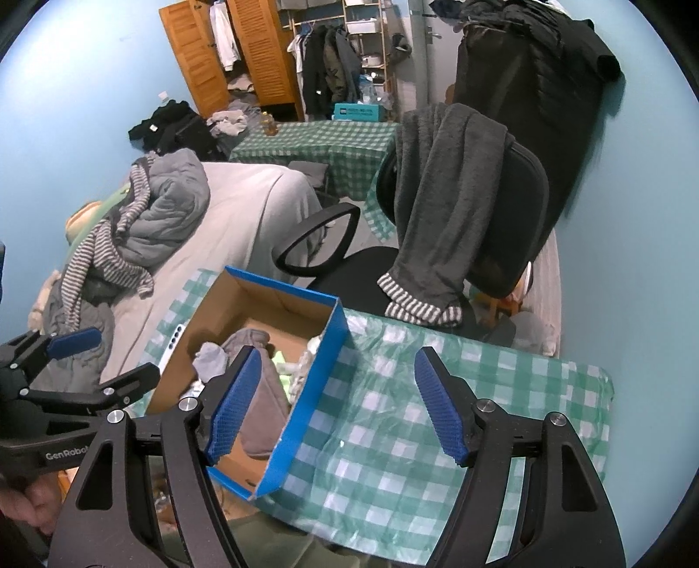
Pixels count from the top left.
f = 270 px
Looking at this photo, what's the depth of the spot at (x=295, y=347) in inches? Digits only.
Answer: 18.2
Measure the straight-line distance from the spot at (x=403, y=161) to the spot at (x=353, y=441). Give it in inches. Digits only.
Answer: 23.5
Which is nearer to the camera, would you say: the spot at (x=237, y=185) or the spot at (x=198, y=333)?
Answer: spot at (x=198, y=333)
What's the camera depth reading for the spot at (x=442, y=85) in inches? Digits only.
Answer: 80.5
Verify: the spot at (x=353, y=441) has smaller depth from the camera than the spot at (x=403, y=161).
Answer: Yes.
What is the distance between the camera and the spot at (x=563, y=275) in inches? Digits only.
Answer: 27.6
